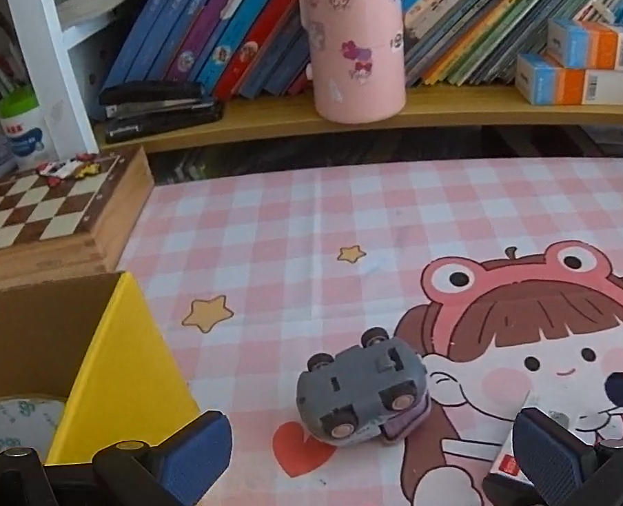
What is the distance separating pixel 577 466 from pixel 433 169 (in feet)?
1.260

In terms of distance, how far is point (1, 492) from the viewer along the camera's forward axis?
7.7 cm

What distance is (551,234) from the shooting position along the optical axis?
35.8 cm

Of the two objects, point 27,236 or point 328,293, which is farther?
point 27,236

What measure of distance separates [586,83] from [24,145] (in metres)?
0.625

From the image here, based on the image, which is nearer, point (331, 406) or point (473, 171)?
point (331, 406)

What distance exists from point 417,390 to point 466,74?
15.18 inches

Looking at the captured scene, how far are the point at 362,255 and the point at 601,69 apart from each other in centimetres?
31.0

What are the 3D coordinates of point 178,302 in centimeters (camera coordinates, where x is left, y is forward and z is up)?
(9.4, 35.3, -3.3)

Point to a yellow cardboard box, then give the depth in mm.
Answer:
(125, 368), 179 mm

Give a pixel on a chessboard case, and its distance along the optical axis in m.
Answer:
(22, 223), 0.390 m

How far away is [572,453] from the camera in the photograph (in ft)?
0.304

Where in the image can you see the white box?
(508, 464)

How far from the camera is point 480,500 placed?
8.34 inches

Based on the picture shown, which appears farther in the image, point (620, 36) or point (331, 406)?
point (620, 36)

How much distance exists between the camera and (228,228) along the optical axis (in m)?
0.416

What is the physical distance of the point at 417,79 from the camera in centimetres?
50.6

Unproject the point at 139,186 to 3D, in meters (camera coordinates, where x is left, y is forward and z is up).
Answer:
(0.161, 0.460, 0.063)

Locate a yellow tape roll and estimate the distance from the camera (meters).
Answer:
(8, 430), 0.224 meters

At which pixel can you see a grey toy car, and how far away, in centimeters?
[363, 399], 22.0 centimeters

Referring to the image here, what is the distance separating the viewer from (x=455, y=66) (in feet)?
1.617

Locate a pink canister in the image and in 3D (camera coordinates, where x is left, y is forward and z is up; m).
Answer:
(356,30), at (-0.033, 0.398, 0.185)

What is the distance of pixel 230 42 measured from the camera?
0.491 metres
